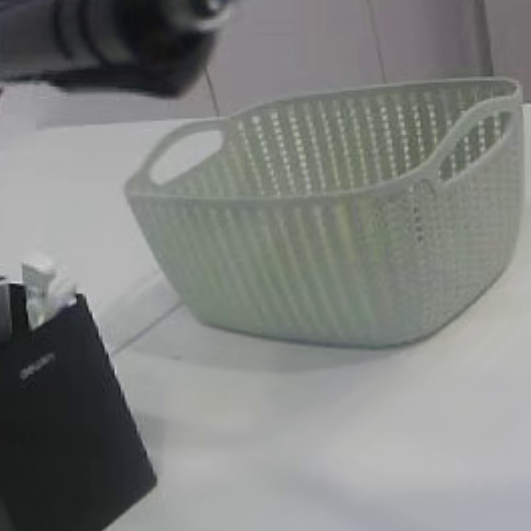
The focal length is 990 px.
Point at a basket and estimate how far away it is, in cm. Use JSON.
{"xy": [350, 216], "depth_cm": 46.7}
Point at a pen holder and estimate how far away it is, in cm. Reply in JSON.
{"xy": [29, 443], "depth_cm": 42.2}
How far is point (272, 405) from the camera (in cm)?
51.0
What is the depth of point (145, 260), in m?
0.742
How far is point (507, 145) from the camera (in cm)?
50.7
